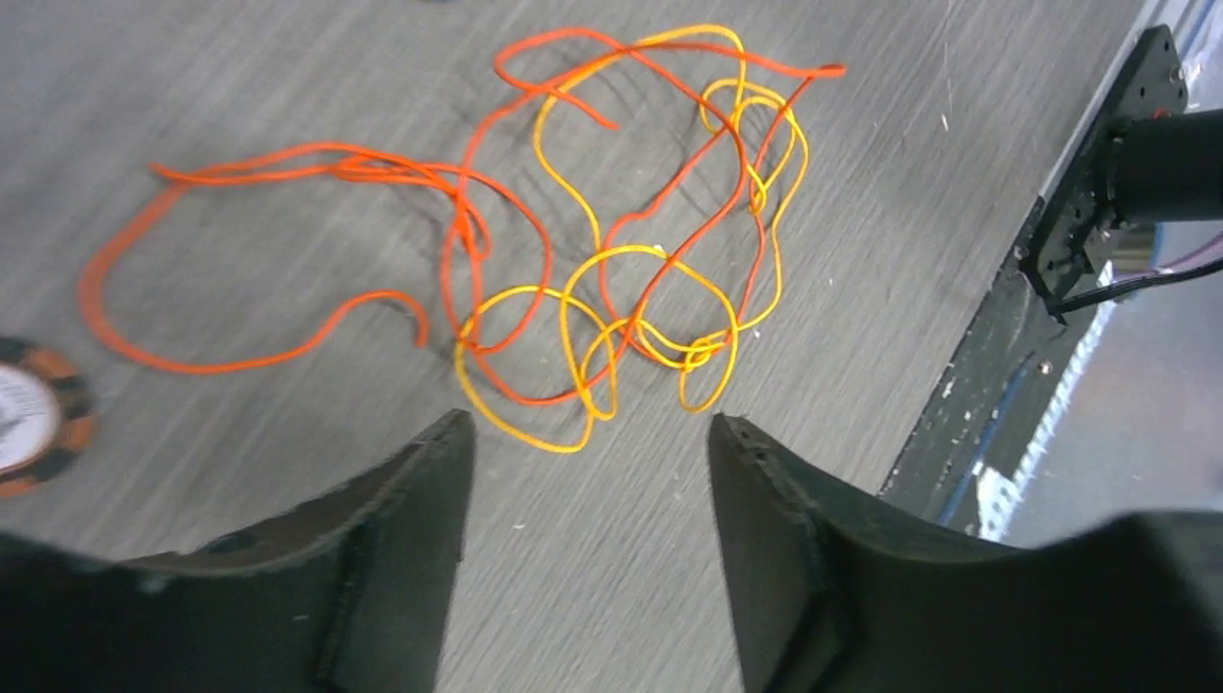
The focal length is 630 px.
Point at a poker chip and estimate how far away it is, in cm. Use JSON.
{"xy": [43, 389], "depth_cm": 15.2}
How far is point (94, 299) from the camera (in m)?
0.156
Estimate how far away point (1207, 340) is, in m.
0.529
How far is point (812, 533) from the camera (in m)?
0.078
